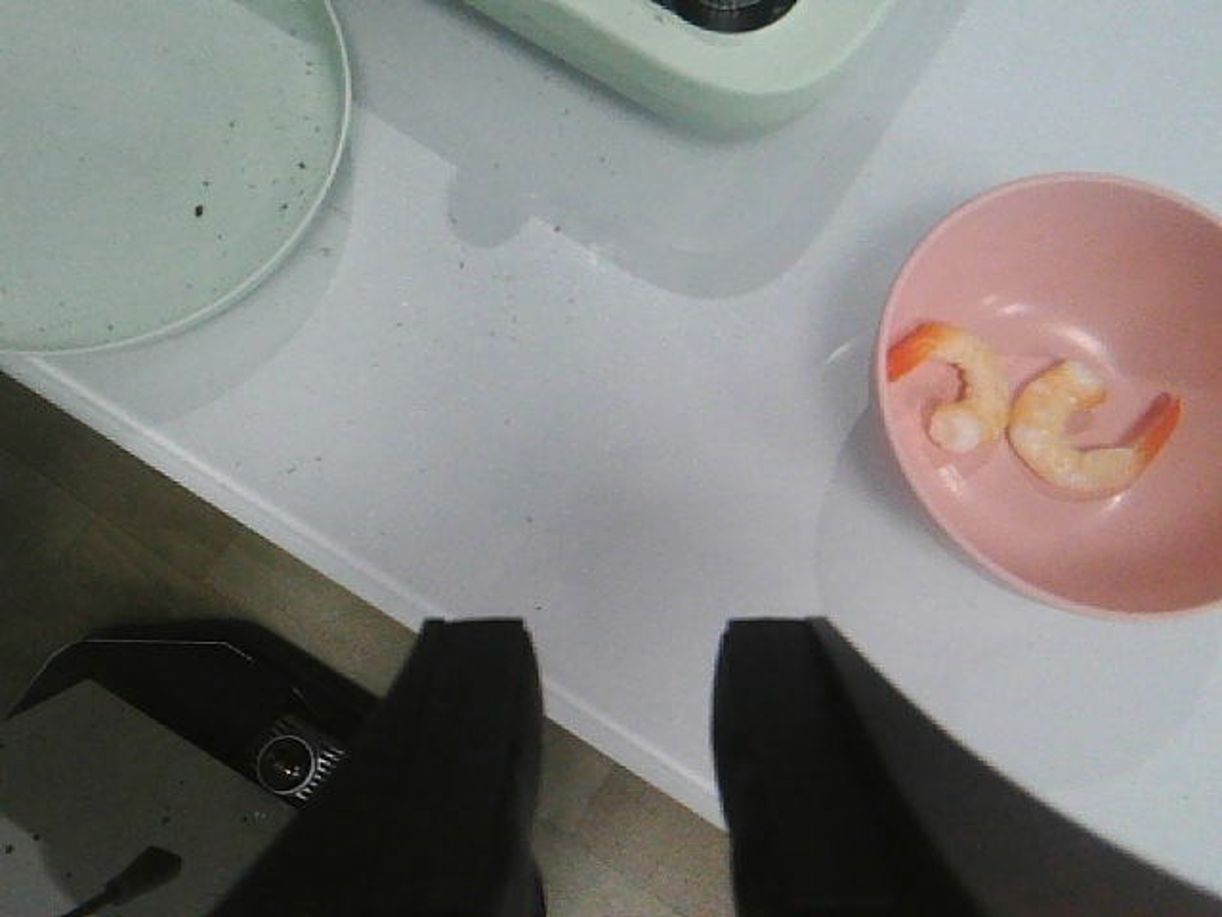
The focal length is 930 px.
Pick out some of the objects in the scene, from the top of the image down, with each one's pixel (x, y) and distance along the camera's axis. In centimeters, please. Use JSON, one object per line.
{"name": "pale green plate", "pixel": [159, 159], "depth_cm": 33.6}
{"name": "pink bowl", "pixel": [1117, 276], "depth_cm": 31.2}
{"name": "cooked shrimp", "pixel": [1041, 411], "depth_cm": 31.7}
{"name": "cooked shrimp", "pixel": [980, 415], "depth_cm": 31.2}

